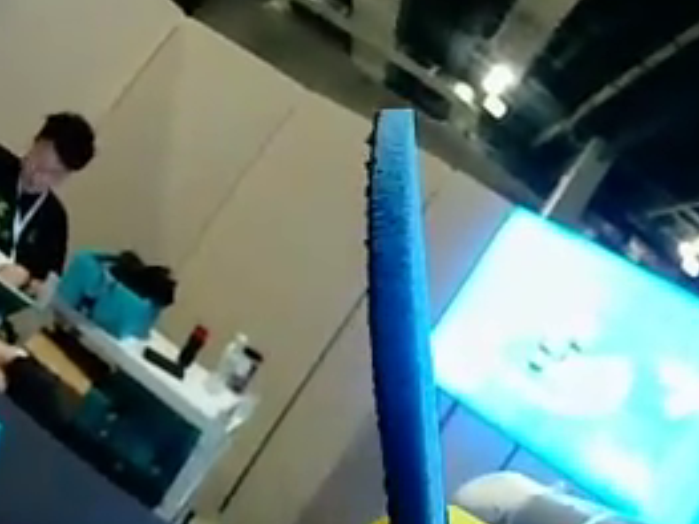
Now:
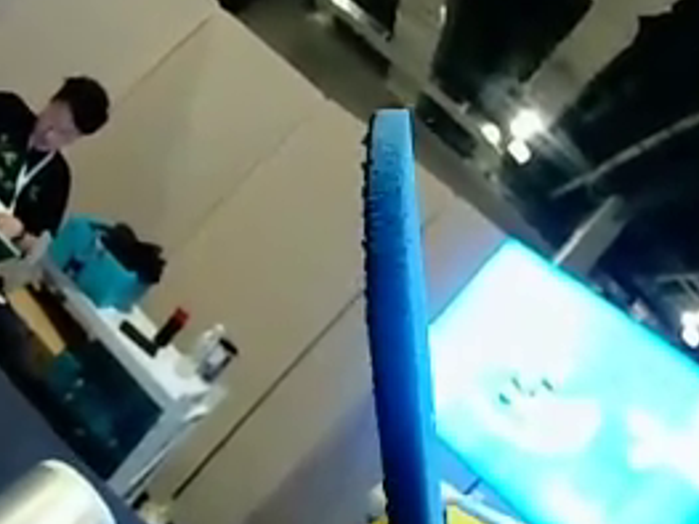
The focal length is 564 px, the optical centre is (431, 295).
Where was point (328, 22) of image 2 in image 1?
[284, 7]
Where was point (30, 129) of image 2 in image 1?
[17, 173]
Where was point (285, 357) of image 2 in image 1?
[310, 355]
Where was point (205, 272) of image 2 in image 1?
[212, 282]
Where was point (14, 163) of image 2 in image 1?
[7, 212]
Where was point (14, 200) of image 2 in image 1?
[14, 248]
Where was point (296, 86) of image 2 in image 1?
[273, 82]
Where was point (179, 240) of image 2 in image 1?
[182, 257]
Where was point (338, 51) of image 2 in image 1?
[299, 34]
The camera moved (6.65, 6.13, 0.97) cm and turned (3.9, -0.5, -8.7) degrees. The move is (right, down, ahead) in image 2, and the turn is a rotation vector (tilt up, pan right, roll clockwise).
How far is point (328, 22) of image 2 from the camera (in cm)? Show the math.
Same point in image 1: (284, 7)
Lens distortion: too large to triangulate
Estimated depth ≈ 681.8 cm
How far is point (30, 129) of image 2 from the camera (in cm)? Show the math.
Same point in image 1: (17, 173)
Lens distortion: too large to triangulate
Estimated depth ≈ 146.1 cm
